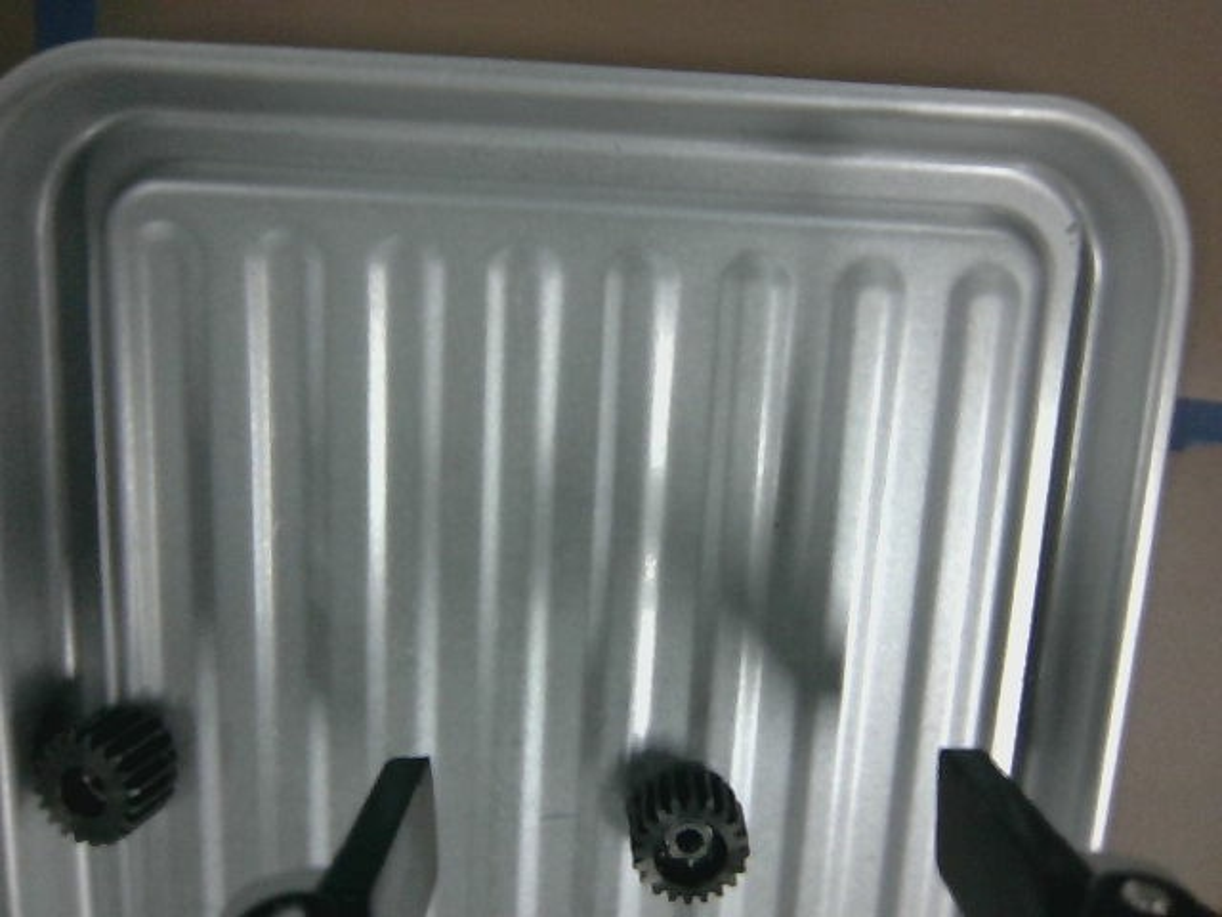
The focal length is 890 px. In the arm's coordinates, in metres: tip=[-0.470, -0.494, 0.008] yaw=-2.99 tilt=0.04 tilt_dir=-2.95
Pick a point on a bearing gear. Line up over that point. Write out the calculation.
Bearing gear: at (684, 816)
Going straight down, the gripper lands at: (678, 772)
Error right in the image ~ 0.000 m
Error up in the image ~ -0.006 m
Image right, in the arm's axes = (cos(yaw), sin(yaw)) = (cos(-2.99), sin(-2.99)) = (-0.989, -0.151)
Image up, in the arm's axes = (-sin(yaw), cos(yaw)) = (0.151, -0.989)
Move = error right * image right + error up * image up = 0.000 * (-0.989, -0.151) + (-0.006) * (0.151, -0.989) = (-0.001, 0.006) m
Target = tip + move = (-0.470, -0.494) + (-0.001, 0.006) = (-0.471, -0.488) m
Length of the move = sqrt((-0.001)**2 + 0.006**2) = 0.006 m
Lined up before moving (within 0.02 m)? 0.006 < 0.02, so yes
